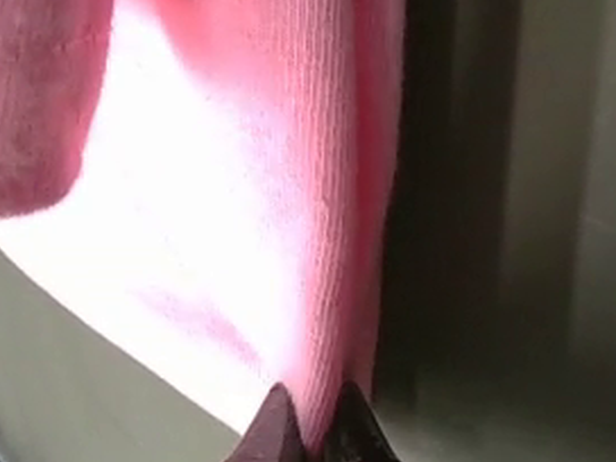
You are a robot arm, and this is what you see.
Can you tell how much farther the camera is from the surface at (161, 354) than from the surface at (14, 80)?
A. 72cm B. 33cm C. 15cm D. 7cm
D. 7cm
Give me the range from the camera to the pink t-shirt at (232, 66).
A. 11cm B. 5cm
A. 11cm
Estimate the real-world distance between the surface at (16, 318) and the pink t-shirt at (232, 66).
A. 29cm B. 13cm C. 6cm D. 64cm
A. 29cm
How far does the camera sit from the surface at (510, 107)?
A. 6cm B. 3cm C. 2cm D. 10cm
D. 10cm
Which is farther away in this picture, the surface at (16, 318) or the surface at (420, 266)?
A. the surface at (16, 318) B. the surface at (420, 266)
A. the surface at (16, 318)
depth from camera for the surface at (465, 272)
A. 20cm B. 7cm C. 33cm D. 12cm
D. 12cm
